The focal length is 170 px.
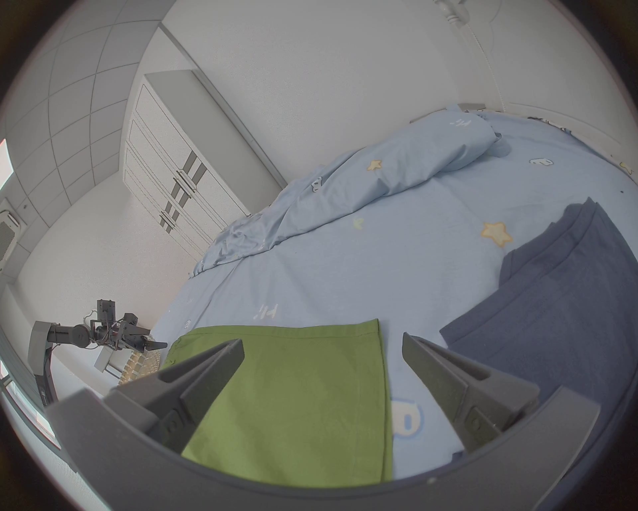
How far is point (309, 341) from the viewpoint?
17.9 centimetres

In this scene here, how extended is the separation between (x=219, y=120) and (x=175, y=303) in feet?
4.672

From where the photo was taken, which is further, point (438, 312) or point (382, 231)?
point (382, 231)

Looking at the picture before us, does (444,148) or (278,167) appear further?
(278,167)

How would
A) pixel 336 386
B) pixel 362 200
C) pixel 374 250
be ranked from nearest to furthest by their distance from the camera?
pixel 336 386 → pixel 374 250 → pixel 362 200

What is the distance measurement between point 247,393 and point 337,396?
0.113 meters

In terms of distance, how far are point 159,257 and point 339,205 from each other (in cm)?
261.5

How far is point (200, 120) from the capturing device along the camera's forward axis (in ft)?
3.072

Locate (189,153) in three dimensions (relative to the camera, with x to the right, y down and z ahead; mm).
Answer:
(-925, -734, 951)

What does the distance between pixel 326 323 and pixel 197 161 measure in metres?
1.405

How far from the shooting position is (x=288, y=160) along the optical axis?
4.481ft

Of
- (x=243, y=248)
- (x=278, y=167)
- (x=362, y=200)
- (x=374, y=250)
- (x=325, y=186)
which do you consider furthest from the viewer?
(x=278, y=167)

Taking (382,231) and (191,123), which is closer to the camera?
(382,231)

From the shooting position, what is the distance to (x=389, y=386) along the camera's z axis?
0.359 ft

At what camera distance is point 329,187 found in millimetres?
407

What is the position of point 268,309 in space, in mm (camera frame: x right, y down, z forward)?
(-83, 90, 275)

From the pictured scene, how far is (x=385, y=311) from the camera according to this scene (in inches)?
6.37

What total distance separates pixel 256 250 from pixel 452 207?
50.4cm

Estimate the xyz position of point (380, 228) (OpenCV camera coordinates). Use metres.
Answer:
(0.101, -0.044, 0.267)

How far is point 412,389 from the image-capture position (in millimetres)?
99

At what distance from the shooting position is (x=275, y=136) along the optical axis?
123.8cm

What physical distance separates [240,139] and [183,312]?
1412 mm

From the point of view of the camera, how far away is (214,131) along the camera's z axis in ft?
3.385
